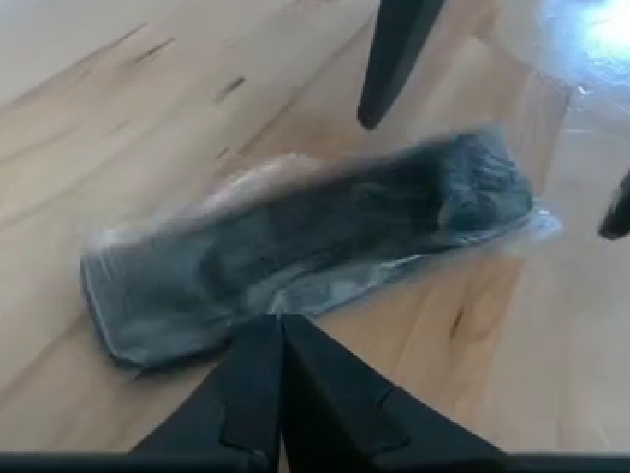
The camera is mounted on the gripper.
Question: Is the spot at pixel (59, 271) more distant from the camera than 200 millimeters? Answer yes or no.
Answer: no

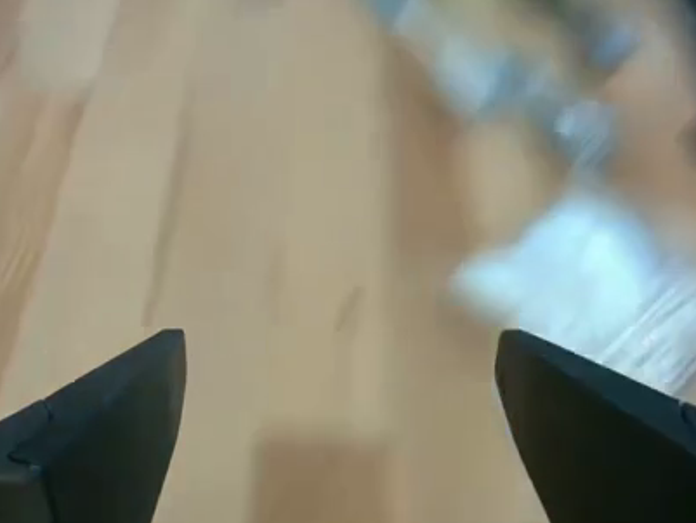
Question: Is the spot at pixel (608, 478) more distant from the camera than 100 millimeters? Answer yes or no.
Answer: no

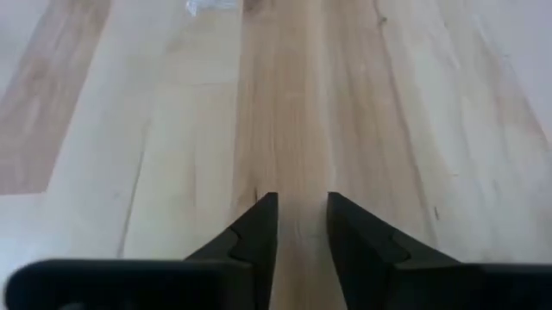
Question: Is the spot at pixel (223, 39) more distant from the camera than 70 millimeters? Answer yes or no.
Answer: yes

